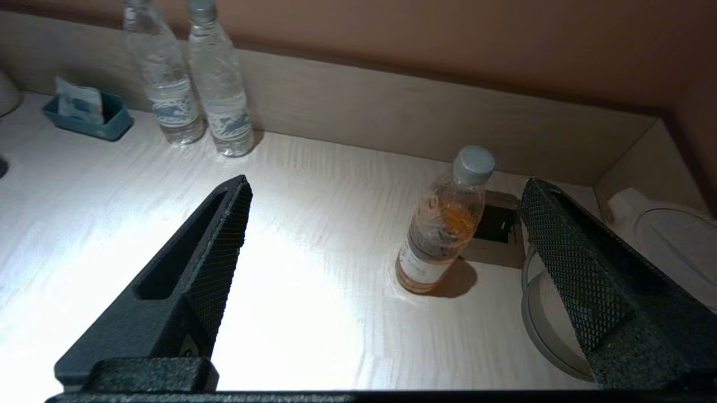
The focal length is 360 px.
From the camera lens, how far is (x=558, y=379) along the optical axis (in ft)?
1.372

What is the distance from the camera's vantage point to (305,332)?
428 mm

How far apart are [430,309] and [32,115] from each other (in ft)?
2.335

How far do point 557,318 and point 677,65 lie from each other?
34.6cm

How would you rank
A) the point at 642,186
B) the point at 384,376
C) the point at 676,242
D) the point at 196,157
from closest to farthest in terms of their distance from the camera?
the point at 676,242
the point at 384,376
the point at 642,186
the point at 196,157

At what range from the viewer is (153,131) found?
0.600 meters

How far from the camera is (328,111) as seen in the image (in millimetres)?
557

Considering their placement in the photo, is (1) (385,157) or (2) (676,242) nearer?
(2) (676,242)

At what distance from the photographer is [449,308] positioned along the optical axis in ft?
1.503

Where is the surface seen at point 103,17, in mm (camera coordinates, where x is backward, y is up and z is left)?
(-519, 270, 371)

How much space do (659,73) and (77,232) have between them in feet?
2.566

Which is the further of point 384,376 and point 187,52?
point 187,52

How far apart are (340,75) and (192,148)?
271 millimetres

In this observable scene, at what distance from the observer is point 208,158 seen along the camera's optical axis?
574 mm

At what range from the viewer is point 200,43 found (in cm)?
43.7

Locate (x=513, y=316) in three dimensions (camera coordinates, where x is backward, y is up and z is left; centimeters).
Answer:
(-45.9, -14.5, -19.8)

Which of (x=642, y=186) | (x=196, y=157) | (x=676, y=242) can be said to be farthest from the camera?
(x=196, y=157)

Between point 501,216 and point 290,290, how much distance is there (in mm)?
313

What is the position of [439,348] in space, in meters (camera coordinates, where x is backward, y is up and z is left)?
(-0.428, -0.174, -0.095)

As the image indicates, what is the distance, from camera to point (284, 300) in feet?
1.469

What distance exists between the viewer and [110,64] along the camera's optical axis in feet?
1.812

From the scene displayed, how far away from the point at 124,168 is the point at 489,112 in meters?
0.552
